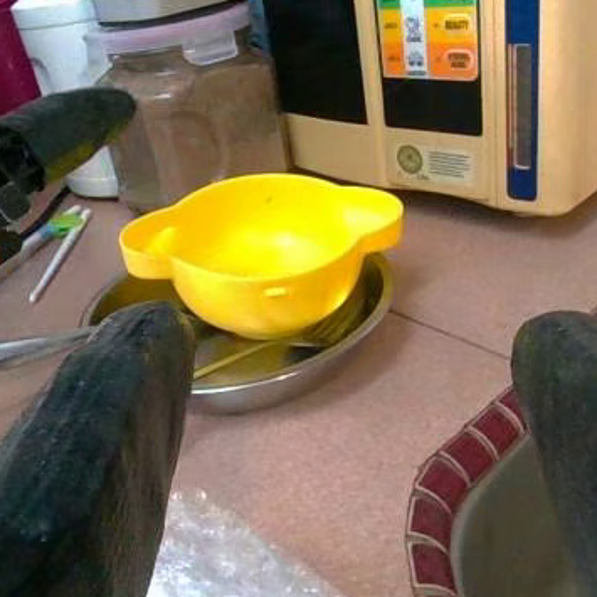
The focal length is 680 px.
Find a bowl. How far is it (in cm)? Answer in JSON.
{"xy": [261, 253], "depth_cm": 38.8}
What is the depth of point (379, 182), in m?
0.469
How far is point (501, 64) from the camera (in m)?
0.367
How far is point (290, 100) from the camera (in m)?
0.504
